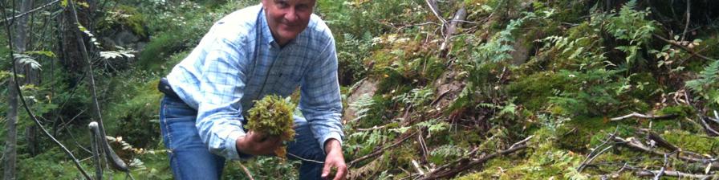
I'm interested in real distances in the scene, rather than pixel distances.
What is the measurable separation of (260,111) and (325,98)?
3.20 ft

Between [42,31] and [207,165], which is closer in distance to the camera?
[207,165]

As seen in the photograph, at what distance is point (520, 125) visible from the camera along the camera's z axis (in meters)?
4.38

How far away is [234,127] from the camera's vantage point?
2850 millimetres

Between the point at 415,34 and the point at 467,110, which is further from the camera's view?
the point at 415,34

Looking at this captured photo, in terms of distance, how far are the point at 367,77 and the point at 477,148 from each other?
2044mm

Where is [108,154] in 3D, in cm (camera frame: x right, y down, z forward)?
(-111, 29, 302)

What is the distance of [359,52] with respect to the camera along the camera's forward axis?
6680mm

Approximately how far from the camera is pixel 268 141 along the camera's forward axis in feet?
8.90

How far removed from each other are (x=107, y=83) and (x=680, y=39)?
22.7ft

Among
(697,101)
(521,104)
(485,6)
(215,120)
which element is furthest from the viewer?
(485,6)

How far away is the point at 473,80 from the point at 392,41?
82.2 inches

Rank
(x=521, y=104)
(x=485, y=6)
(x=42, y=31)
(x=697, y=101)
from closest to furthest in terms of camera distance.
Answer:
1. (x=697, y=101)
2. (x=521, y=104)
3. (x=485, y=6)
4. (x=42, y=31)

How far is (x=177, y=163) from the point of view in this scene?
3189 mm

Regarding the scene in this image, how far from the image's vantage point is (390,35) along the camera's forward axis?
6781 millimetres

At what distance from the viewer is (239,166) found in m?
5.29

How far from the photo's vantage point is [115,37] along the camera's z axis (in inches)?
472

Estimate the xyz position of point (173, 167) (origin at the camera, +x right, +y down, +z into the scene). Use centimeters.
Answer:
(-88, 37, 323)

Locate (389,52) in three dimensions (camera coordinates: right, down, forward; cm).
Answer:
(28, -35, 636)

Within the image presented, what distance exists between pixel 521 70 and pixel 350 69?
2.08 metres

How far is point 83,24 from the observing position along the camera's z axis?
912 cm

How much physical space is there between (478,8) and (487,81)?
1678mm
